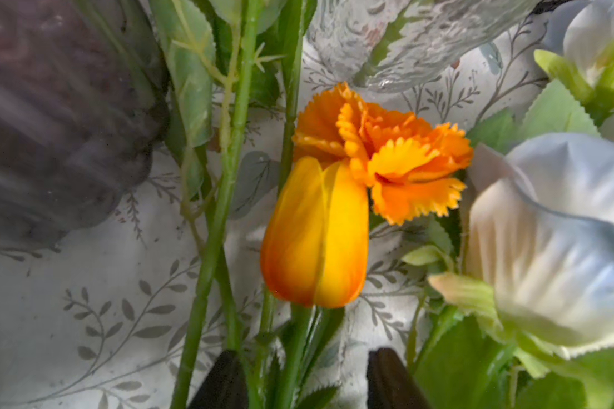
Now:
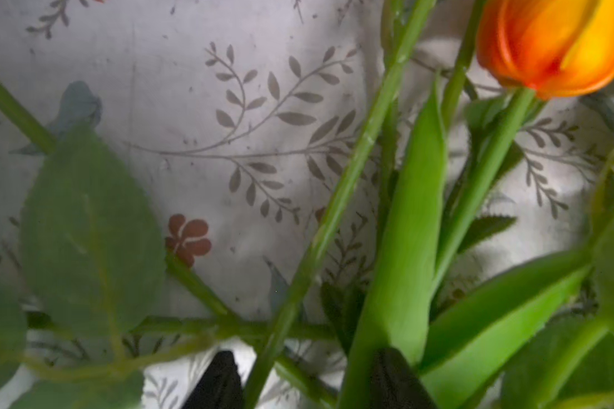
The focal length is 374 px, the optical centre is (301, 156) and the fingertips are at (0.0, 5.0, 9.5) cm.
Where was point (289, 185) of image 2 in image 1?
[155, 393]
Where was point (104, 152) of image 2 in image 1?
out of view
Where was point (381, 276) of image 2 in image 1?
out of view
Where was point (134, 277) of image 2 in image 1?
out of view
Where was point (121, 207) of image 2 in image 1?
out of view
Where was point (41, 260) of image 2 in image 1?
out of view
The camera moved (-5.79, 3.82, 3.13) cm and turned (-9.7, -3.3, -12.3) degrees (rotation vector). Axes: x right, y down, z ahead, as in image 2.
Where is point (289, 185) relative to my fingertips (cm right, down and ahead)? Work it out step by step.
In image 1: (155, 393)
Lens distortion: small
Without the rotation = (155, 393) rotated by (9.7, 3.3, 12.3) degrees = (154, 279)
Parallax in x = 154 - 289 = -135 px
Pixels from centre = 154 - 301 = -147 px
Depth = (focal length × move right - pixels from centre × move ahead) / parallax = (374 × (-5.79) - (-147) × 3.13) / (-135) = (-2165.46 - (-460.11)) / (-135) = -1705.35 / (-135) = 12.6 cm
Right of the camera = (x - centre x) × depth / focal length = (289 - 301) × 12.6 / 374 = -0.4 cm
Down from the camera = (y - centre y) × depth / focal length = (185 - 156) × 12.6 / 374 = 1.0 cm
Offset = (right, down, depth) - fingertips = (-0.4, 1.0, 12.6) - (0.0, 5.0, 9.5) = (-0.4, -4.0, 3.1) cm
If I closed now, would that point be between the fingertips? no
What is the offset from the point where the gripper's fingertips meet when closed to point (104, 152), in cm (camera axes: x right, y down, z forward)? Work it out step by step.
In image 1: out of view, so can't triangulate
Depth ≈ 10.7 cm
Right of the camera = (x - centre x) × depth / focal length = (104 - 301) × 10.7 / 374 = -5.6 cm
Down from the camera = (y - centre y) × depth / focal length = (152 - 156) × 10.7 / 374 = -0.1 cm
Offset = (right, down, depth) - fingertips = (-5.6, -0.1, 10.7) - (0.0, 5.0, 9.5) = (-5.6, -5.1, 1.2) cm
If I closed now, would that point be between the fingertips? no
